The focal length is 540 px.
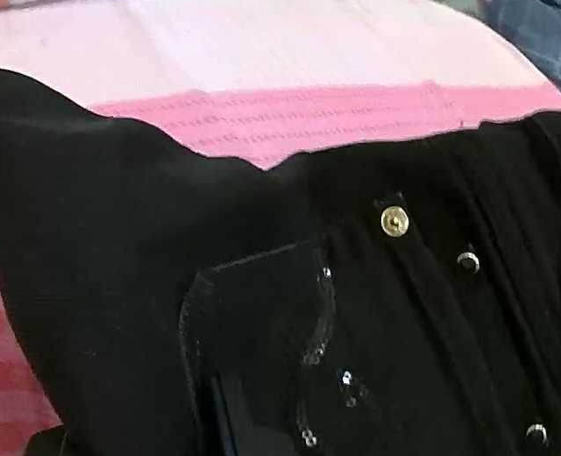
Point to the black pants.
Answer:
(374, 298)

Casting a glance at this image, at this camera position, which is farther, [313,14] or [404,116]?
[313,14]

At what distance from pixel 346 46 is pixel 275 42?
0.07m

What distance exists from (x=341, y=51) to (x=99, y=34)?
21.5 cm

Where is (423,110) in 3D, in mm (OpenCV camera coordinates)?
(125, -98, 441)

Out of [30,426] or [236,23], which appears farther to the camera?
[236,23]

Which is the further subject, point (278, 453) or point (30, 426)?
point (30, 426)

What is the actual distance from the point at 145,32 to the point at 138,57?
1.68 inches

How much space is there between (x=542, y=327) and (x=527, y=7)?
798mm

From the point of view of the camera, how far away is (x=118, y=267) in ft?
0.37

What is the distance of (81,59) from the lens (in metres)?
0.36

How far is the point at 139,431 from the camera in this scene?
0.315 feet

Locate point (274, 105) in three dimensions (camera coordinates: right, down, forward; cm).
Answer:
(-0.2, -8.7, 38.0)

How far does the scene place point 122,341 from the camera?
0.10 metres

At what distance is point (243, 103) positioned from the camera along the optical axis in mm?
370

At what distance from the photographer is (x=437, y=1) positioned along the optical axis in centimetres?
92.4

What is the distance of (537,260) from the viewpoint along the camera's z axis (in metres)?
0.17

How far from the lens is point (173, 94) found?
1.167ft
